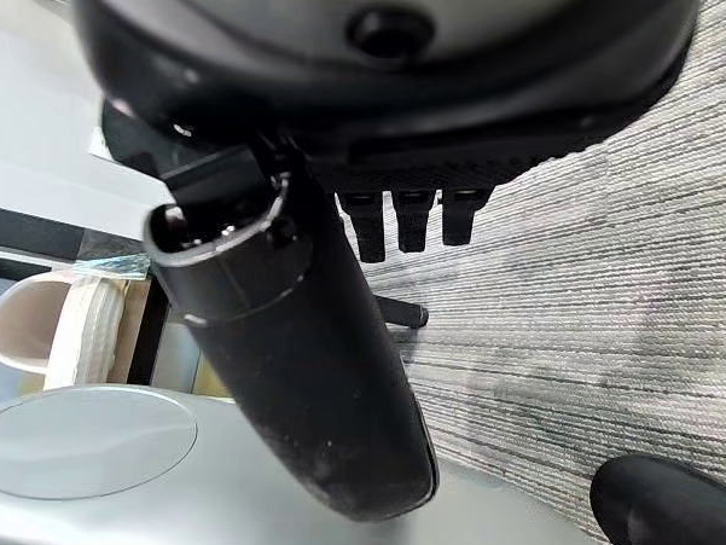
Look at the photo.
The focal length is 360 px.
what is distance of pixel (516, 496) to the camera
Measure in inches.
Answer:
5.4 in.
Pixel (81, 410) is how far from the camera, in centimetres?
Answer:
13.3 cm.
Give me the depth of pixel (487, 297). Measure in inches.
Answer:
23.6 in.
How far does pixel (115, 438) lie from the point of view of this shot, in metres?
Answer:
0.121 m.
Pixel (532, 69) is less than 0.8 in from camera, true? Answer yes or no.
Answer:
No.
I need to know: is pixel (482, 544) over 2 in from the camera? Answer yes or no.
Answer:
Yes.
